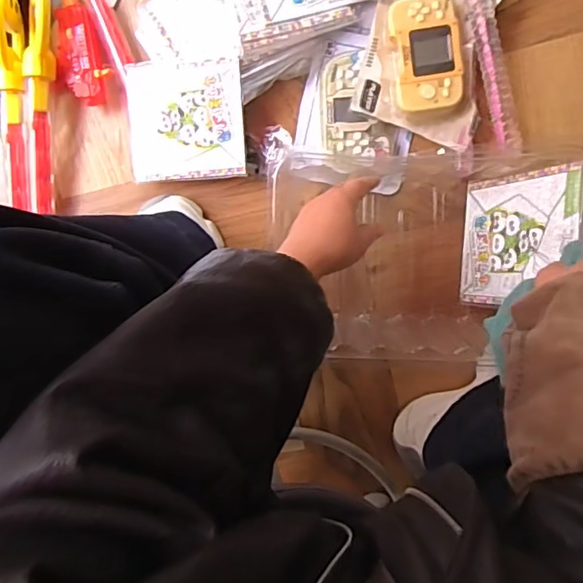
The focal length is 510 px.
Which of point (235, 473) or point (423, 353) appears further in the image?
point (423, 353)

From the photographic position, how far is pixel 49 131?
63.2 centimetres

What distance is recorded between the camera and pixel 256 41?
58.8cm

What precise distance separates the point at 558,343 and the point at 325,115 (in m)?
0.376

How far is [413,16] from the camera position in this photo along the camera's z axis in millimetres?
572

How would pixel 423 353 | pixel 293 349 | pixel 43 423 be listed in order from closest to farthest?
1. pixel 43 423
2. pixel 293 349
3. pixel 423 353

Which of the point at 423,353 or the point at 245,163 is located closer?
the point at 423,353

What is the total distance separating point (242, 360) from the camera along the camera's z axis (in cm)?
31.8

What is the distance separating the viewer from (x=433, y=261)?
64.8 centimetres

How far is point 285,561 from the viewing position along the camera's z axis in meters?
0.243

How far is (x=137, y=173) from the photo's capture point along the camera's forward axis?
63.8cm

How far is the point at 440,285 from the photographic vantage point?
0.653 metres

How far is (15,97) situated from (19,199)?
0.427ft

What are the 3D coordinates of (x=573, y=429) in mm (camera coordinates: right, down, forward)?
(170, 84, 335)

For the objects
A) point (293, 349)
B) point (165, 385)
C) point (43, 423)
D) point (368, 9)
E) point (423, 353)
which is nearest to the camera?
point (43, 423)

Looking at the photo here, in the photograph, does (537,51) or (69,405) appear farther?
(537,51)

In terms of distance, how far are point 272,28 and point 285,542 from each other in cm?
54.6

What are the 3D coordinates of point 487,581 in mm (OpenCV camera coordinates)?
(82, 123, 233)

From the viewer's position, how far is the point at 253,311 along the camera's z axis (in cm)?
33.0

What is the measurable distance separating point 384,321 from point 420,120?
0.800 ft

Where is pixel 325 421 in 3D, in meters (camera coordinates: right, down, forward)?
(0.041, 0.168, 0.681)

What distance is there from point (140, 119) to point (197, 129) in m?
0.079

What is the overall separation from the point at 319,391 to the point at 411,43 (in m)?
0.431
